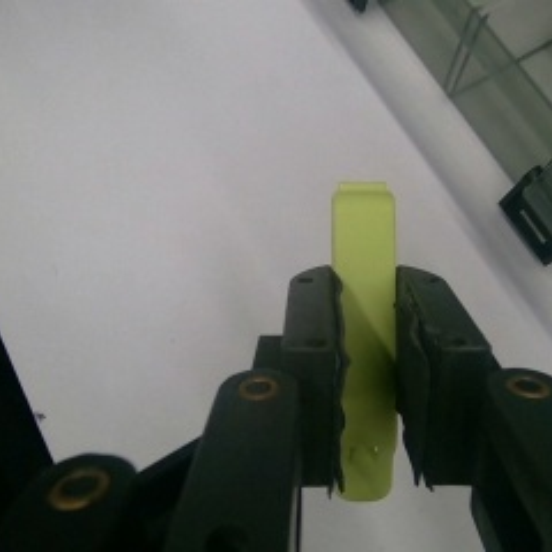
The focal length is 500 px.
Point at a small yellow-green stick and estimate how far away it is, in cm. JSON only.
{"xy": [364, 212], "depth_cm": 8.7}
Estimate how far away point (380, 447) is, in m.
0.089
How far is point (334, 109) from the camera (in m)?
0.187
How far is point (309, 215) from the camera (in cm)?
17.7
